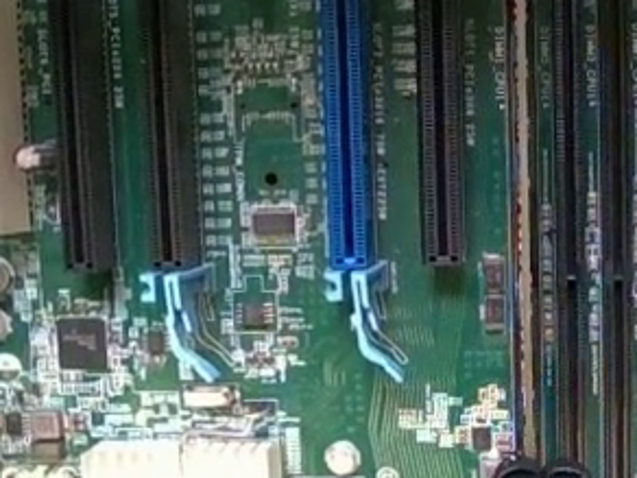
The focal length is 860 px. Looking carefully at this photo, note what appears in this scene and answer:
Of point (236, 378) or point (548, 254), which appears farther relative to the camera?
point (236, 378)

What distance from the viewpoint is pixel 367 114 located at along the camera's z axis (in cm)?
19.4

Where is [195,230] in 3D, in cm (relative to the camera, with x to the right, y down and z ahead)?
(-2.7, -0.2, 20.5)

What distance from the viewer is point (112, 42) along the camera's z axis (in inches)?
8.16

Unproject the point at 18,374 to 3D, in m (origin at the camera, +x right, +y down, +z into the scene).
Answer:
(-0.070, 0.032, 0.219)

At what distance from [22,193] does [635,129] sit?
0.457 ft

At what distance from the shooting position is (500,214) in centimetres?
19.1

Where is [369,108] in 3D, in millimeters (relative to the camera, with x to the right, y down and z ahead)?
(12, -30, 195)

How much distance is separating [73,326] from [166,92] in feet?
0.198

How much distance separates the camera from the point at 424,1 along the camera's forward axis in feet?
0.616

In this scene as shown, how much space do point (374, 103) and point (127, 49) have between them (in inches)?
2.29

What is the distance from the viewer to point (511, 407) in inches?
7.63

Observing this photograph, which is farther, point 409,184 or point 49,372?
point 49,372

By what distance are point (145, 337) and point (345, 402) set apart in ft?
0.164

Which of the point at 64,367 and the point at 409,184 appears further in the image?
the point at 64,367

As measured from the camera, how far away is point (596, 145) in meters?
0.184

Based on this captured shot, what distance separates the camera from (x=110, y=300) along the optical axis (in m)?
0.213

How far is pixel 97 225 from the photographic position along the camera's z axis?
8.04 inches

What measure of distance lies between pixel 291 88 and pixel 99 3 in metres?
0.047

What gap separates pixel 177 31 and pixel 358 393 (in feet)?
0.302

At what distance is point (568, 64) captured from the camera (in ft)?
0.601
